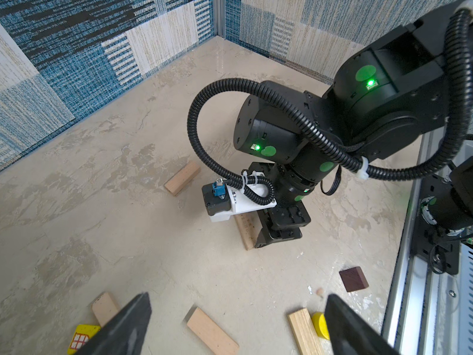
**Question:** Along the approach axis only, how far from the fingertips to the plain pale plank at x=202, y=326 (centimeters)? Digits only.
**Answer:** 9.7

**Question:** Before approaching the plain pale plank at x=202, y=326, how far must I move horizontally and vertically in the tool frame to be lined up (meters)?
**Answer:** 0.047 to the left, 0.218 down

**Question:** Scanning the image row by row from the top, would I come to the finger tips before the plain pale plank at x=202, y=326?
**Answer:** yes

